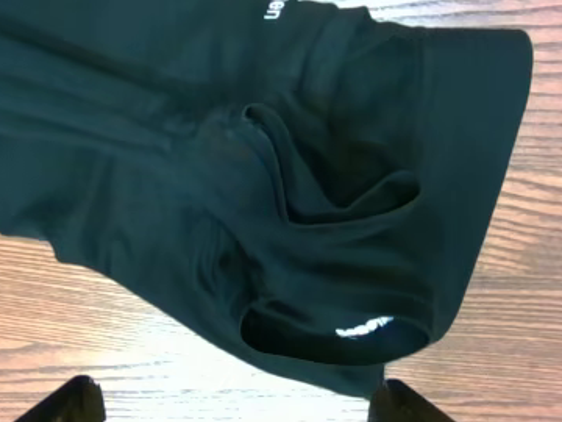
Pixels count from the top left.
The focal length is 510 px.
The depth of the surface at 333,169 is 332 mm.
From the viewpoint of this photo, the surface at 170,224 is 347 mm away.
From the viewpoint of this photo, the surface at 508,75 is 324 mm away.
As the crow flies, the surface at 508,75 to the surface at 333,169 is 119 mm.
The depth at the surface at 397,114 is 328 mm.
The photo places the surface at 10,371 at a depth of 385 mm.
